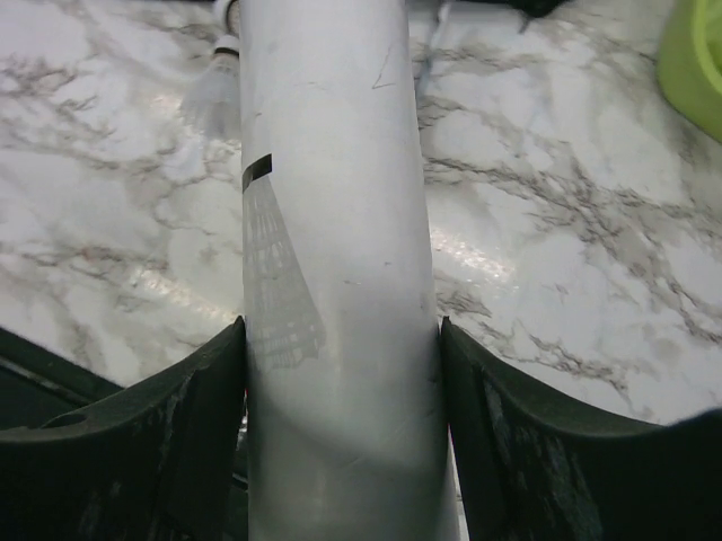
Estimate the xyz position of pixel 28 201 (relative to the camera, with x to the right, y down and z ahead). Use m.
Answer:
(-0.290, -0.062, 0.379)

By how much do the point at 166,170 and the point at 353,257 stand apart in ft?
1.041

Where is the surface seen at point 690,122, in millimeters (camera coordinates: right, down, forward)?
(287, -132, 385)

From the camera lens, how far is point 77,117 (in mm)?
375

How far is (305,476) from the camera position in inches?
4.55

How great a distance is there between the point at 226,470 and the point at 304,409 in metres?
0.025

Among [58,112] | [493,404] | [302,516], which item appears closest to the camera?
[493,404]

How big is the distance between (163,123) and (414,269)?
0.334 metres

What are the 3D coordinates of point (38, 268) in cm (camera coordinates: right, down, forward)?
(-28.4, -0.4, 38.3)

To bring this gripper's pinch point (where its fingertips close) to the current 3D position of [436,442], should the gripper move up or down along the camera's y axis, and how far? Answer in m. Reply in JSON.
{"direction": "down", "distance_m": 0.028}

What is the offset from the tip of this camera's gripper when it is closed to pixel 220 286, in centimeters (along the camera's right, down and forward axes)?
(-11.9, -0.7, 23.7)

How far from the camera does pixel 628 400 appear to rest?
39.9 cm

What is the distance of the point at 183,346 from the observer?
38.9 cm

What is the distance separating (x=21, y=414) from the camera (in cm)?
39.2

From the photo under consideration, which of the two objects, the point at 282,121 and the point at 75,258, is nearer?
the point at 282,121

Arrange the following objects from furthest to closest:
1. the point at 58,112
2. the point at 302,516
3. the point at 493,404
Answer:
the point at 58,112
the point at 302,516
the point at 493,404

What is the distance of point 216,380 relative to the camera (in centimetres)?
10.7

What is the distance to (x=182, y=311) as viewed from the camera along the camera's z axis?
0.387 meters

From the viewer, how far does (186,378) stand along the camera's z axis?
9.4 cm

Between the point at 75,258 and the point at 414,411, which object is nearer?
the point at 414,411

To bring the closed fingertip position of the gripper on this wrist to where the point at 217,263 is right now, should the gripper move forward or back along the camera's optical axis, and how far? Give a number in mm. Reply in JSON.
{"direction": "forward", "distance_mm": 236}

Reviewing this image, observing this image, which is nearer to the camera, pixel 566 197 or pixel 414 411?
pixel 414 411

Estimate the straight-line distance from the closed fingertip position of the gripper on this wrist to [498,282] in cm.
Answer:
27.2

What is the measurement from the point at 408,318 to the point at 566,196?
1.046 feet

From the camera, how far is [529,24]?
0.376 meters

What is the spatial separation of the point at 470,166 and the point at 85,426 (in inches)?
14.31

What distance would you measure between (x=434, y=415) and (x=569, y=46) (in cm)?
38.0
